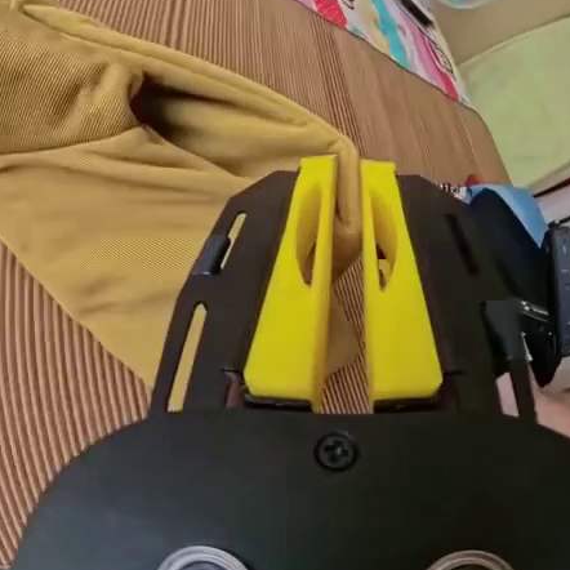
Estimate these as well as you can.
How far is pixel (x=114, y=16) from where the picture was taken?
14 in
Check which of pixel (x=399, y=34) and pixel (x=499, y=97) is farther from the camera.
Pixel (x=499, y=97)
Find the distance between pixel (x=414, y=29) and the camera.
41 in
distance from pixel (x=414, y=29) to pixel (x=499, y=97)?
45 in
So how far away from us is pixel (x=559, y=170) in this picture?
64 in
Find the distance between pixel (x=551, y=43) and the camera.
58 in
